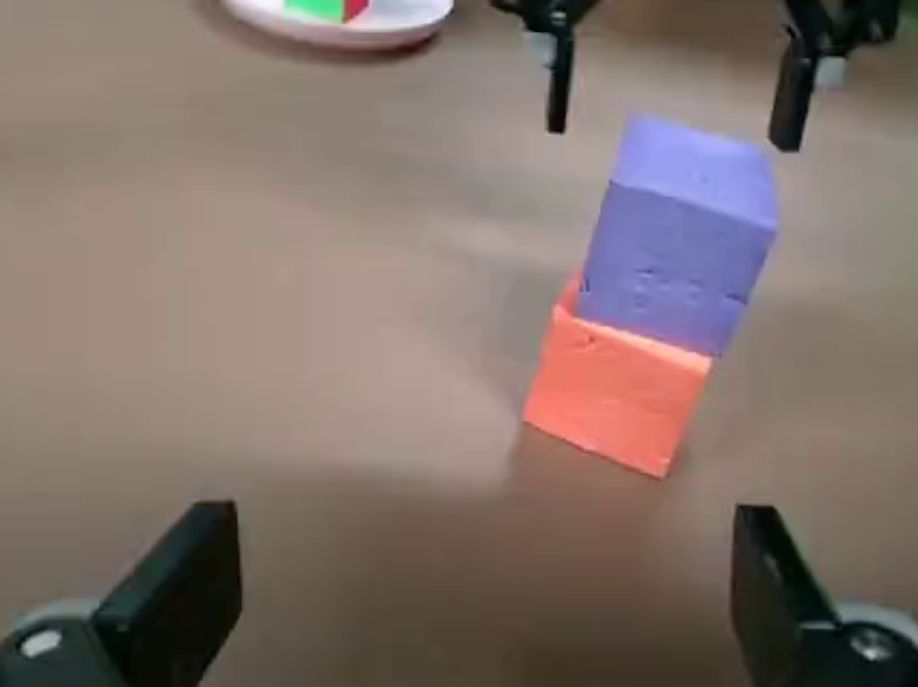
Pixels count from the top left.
The length of the purple block seen at (687, 219) is about 8.2 centimeters.
The physical width of the purple block seen at (687, 219) comes out to 5.8 centimeters.
From where the picture was taken, the purple block seen at (687, 219) is about 28.6 centimeters away.
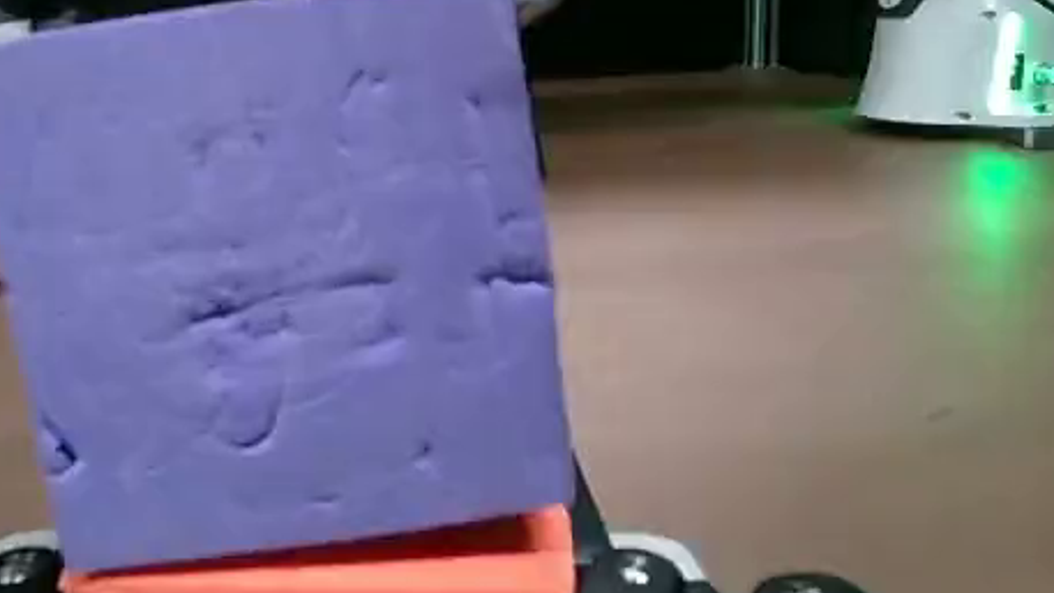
From where the picture was taken, the purple block seen at (264, 206) is about 9.1 centimeters away.
